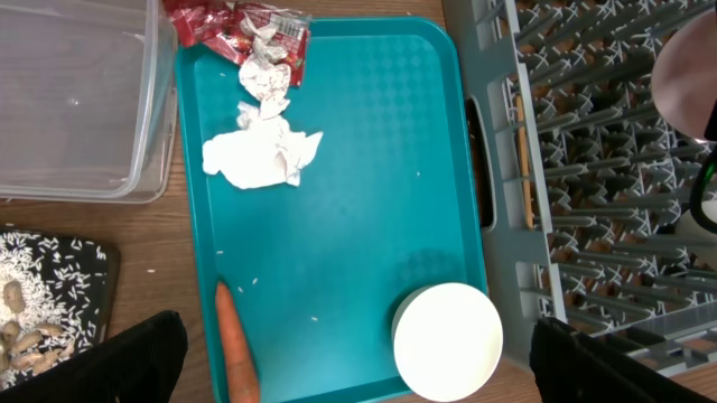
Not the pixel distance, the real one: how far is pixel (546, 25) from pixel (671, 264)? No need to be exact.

13 inches

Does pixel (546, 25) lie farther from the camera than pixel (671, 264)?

No

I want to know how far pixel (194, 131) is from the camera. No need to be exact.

14 inches

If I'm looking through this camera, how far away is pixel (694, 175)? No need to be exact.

18 inches

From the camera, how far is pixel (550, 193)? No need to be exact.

17 inches

